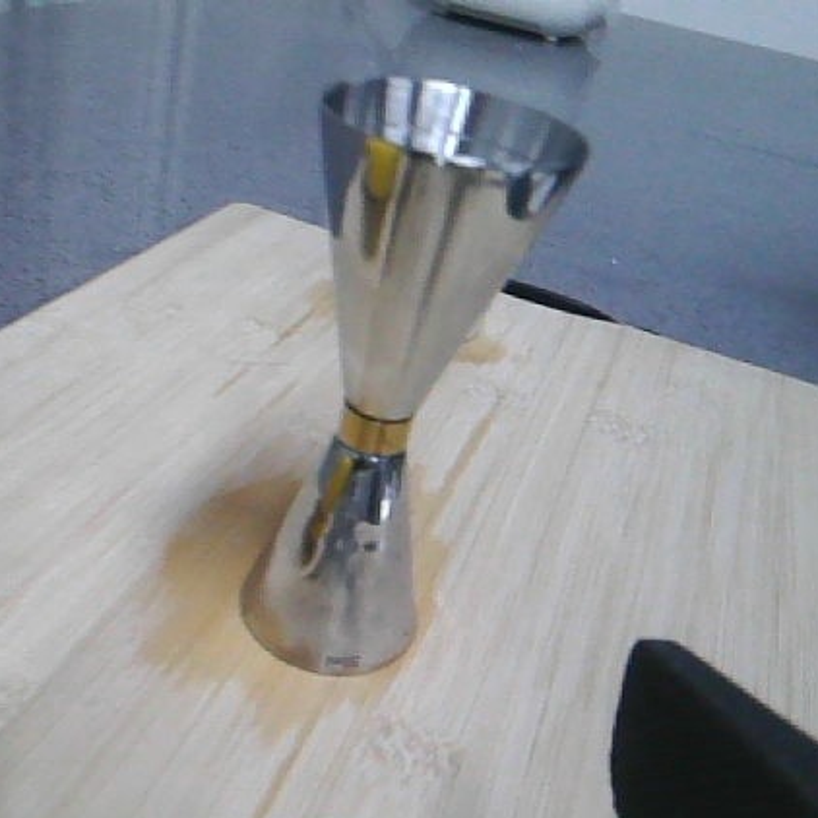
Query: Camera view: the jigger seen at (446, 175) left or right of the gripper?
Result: right
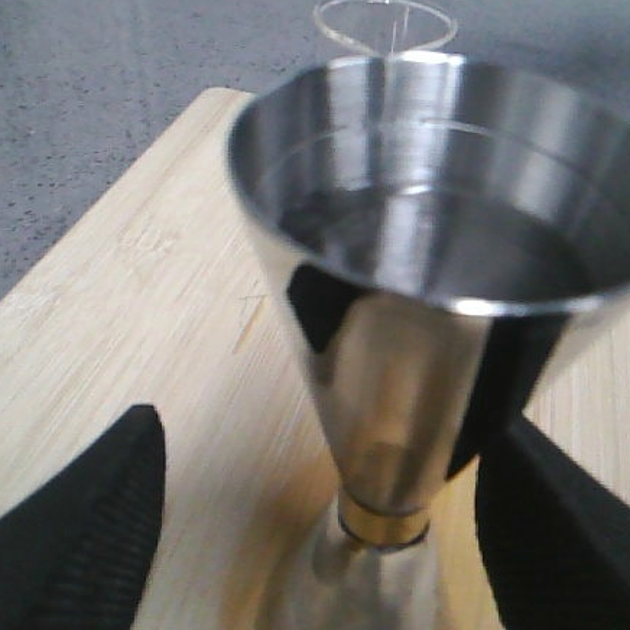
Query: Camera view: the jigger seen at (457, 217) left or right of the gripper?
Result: right
